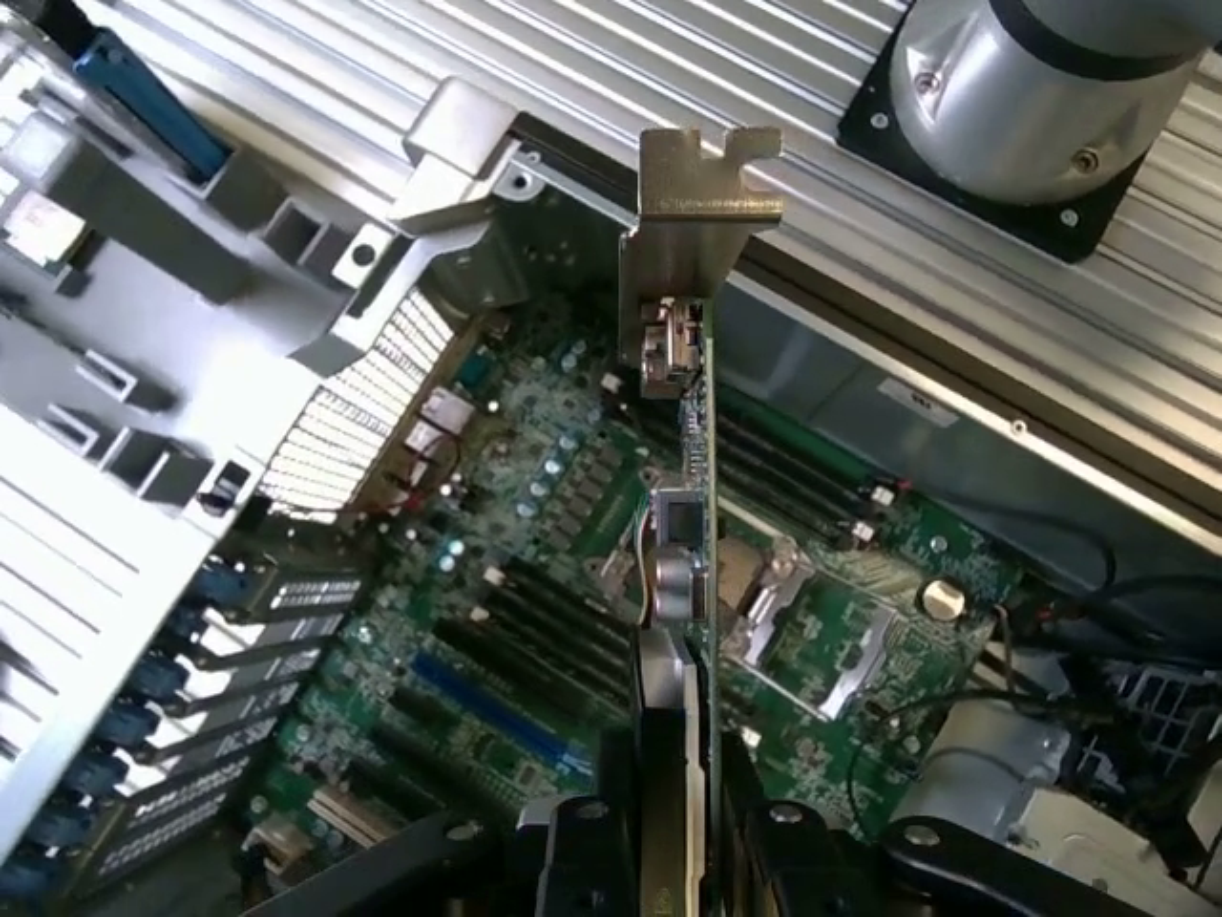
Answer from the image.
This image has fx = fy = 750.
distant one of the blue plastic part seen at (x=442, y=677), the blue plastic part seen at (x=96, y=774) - the blue plastic part seen at (x=442, y=677)
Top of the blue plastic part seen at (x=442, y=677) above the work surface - 2.9 cm
